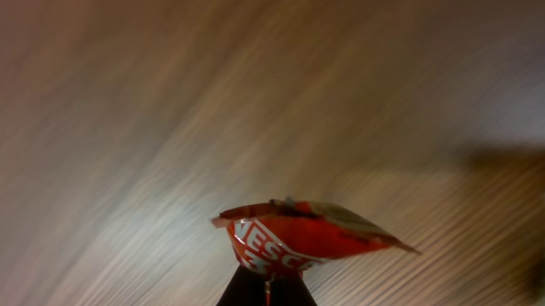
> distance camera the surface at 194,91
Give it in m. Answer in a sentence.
From the look of it, the surface at 194,91 is 0.129 metres from the camera.
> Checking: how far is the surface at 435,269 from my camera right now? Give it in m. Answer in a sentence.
In camera coordinates, the surface at 435,269 has a depth of 0.136 metres.
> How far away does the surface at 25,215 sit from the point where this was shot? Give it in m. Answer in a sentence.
The image puts the surface at 25,215 at a depth of 0.159 metres.
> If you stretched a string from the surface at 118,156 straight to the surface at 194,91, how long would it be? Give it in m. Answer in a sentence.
Between the surface at 118,156 and the surface at 194,91, the distance is 0.052 metres.
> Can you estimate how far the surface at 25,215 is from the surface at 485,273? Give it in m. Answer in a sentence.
The vector from the surface at 485,273 to the surface at 25,215 has a length of 0.233 metres.
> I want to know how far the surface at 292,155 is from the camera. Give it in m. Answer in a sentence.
The distance from the camera to the surface at 292,155 is 0.131 metres.
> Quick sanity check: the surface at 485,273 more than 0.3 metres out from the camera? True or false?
False
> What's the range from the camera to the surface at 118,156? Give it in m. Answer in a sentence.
From the look of it, the surface at 118,156 is 0.142 metres from the camera.
